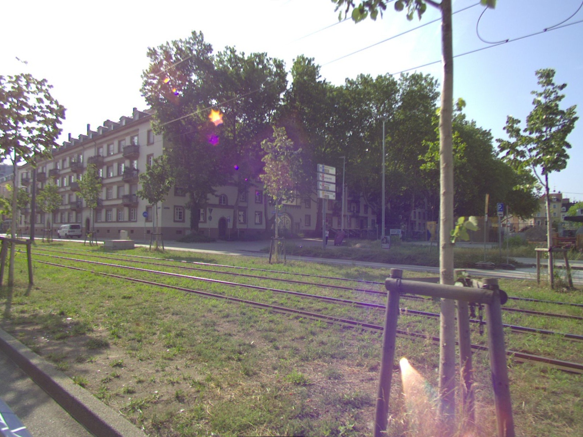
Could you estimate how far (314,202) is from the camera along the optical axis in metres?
67.1

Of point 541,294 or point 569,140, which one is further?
point 569,140

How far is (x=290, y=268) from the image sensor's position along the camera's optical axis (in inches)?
519

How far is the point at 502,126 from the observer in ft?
36.0

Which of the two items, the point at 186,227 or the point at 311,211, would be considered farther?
the point at 311,211

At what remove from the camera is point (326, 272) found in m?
12.9

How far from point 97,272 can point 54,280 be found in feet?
5.24

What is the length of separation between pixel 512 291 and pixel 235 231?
37.5 meters

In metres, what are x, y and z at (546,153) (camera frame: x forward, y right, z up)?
(10.59, 7.21, 1.80)

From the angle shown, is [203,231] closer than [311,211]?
Yes

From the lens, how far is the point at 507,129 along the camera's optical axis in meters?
10.7

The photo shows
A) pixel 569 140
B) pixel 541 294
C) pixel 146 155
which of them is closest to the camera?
pixel 541 294

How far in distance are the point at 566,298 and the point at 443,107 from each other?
26.1ft

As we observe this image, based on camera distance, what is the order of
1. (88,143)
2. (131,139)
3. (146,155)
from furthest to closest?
1. (88,143)
2. (131,139)
3. (146,155)

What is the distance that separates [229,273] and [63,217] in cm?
6499

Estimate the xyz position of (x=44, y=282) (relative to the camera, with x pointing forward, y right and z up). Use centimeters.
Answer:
(938, -655, -164)

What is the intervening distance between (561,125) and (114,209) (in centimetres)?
5175

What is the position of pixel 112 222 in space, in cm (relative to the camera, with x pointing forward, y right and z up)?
(5098, -2567, -54)

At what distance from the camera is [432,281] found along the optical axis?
11.2 m

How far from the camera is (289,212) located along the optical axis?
61.4 meters

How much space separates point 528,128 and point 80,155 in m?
65.6

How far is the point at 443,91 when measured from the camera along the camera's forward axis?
7.92ft

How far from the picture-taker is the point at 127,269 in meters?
12.9
